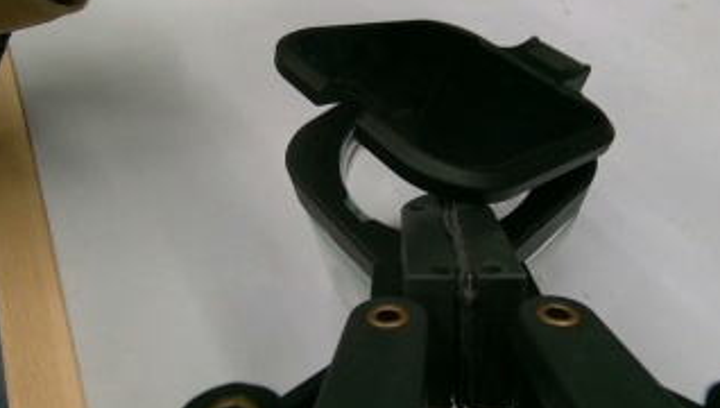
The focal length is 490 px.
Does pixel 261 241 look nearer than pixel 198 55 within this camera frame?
Yes

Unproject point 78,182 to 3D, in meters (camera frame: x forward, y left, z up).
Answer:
(0.260, 0.142, 0.011)

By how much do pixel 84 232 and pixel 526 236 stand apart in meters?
0.213

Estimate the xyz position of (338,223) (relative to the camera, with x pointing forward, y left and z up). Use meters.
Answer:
(0.103, 0.004, -0.004)

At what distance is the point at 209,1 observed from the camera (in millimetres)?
346

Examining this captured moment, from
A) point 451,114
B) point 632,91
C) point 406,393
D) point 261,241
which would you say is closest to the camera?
point 406,393

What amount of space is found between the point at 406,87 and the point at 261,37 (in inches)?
8.09

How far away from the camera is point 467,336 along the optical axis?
0.246 feet

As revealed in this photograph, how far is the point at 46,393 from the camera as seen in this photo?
199 millimetres

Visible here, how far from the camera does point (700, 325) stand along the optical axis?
18.3cm

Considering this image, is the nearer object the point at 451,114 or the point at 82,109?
the point at 451,114

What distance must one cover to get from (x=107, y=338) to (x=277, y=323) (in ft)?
0.227

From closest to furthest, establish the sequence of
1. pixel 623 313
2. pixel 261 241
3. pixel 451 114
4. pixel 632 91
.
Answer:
pixel 451 114 < pixel 623 313 < pixel 261 241 < pixel 632 91

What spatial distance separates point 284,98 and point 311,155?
0.516ft

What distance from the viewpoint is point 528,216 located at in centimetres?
11.2

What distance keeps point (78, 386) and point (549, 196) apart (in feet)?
0.620

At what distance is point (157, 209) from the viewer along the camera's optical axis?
24.5 centimetres

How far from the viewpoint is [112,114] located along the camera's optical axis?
0.288 meters

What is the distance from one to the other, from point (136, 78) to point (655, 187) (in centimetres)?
29.3

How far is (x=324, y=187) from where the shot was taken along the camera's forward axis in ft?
0.387

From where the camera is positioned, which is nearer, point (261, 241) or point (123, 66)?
point (261, 241)

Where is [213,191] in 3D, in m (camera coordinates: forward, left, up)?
(0.248, 0.071, 0.006)

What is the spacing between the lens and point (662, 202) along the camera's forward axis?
0.710ft
